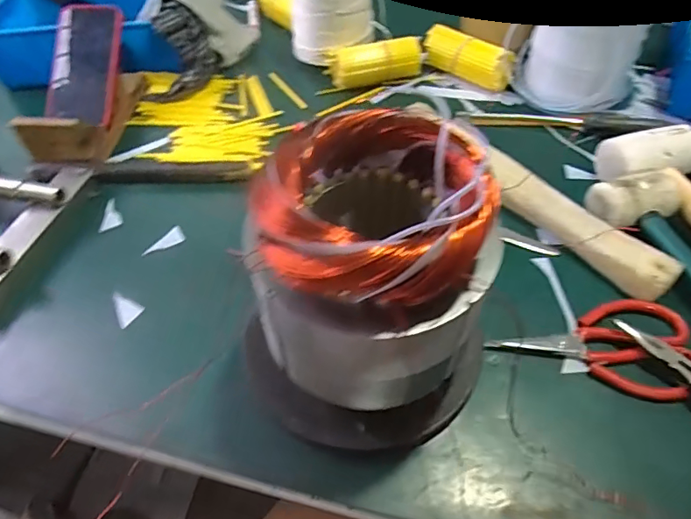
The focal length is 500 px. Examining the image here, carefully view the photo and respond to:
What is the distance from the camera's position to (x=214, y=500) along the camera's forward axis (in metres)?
1.00

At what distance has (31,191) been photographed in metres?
0.52

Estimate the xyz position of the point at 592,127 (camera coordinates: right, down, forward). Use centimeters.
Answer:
(28.8, -15.4, 59.1)

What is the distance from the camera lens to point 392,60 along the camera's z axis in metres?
0.68

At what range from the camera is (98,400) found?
409mm

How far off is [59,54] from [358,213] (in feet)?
1.73

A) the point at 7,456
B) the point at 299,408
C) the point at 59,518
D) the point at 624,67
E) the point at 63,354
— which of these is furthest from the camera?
the point at 59,518

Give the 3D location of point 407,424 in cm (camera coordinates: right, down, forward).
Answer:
(4.6, 12.3, 37.2)

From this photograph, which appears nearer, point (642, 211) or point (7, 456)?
point (642, 211)

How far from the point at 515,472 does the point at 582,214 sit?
245mm

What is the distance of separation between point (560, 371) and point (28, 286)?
489 mm

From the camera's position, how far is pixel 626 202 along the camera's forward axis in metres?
0.47

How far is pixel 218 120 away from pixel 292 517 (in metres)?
0.49

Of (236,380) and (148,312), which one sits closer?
(236,380)

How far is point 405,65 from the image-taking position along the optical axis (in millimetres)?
681

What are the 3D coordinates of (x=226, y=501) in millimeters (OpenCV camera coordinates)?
(-243, 490, 1003)

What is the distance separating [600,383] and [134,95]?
0.65m

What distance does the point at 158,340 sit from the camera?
443 mm

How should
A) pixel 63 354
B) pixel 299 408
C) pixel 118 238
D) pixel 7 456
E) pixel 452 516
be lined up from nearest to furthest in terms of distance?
pixel 452 516 → pixel 299 408 → pixel 63 354 → pixel 118 238 → pixel 7 456

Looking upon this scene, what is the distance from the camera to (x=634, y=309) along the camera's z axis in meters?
0.42

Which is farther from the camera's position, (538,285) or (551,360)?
(538,285)

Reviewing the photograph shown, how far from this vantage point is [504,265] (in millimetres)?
477

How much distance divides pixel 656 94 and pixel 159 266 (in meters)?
0.65
